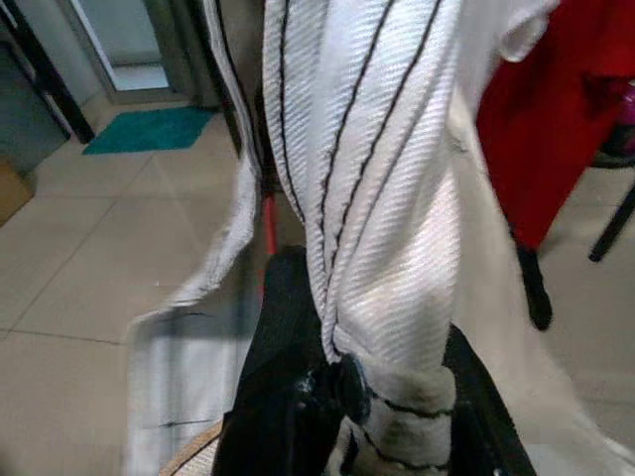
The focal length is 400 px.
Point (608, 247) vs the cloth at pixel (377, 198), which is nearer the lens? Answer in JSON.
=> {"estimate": "cloth at pixel (377, 198)"}
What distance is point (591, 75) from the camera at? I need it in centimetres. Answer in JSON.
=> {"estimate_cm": 51.3}
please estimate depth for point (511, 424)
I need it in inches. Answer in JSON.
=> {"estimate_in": 2.3}
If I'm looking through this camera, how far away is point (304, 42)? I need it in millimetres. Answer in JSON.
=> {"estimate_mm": 61}
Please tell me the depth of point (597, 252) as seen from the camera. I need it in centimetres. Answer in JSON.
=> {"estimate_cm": 87.4}
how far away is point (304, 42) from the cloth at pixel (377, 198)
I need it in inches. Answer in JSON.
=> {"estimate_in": 1.1}
